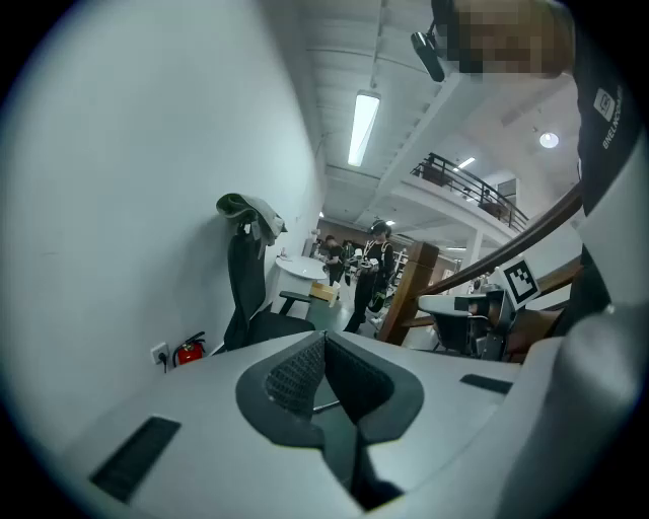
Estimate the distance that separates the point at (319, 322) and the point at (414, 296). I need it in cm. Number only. 151.0
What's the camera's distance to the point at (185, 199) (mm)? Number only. 521
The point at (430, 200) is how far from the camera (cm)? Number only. 289.8
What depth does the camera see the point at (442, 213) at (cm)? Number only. 294.5
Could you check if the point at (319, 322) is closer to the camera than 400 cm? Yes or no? Yes.
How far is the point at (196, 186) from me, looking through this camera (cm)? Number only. 55.4
